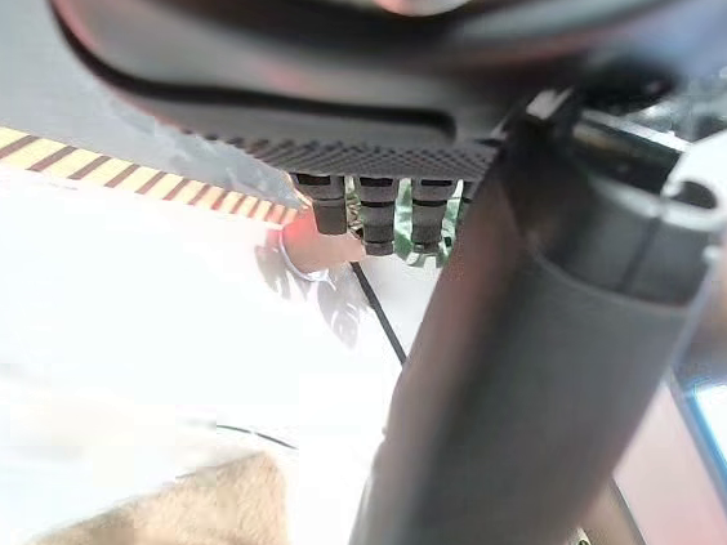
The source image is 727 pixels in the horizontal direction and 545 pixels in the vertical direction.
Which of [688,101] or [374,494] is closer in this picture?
[688,101]

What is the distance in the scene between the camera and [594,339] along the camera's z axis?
0.044 metres

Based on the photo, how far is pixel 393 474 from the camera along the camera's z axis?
0.070 metres

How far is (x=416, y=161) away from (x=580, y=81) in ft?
0.101

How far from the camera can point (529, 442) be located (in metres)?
0.053

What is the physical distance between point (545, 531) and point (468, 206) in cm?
5.3

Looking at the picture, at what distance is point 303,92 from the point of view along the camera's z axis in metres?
0.056

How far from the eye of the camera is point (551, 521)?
5.8cm

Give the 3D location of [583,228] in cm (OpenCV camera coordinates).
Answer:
(2.5, -0.5, 4.2)

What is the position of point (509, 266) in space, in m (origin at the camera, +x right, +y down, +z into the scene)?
(0.019, -0.001, 0.049)

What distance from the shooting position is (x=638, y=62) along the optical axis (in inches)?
1.80

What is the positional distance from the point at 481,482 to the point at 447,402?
0.044 ft

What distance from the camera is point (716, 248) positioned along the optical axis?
4.4cm

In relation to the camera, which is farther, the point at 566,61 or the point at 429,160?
the point at 429,160

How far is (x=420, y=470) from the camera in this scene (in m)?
0.065

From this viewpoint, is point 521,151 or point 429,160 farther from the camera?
point 429,160

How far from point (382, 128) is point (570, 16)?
28mm

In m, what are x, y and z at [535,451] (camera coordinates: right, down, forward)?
(0.025, 0.026, 0.054)

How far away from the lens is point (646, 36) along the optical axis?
4.4cm

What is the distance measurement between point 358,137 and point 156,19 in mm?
29
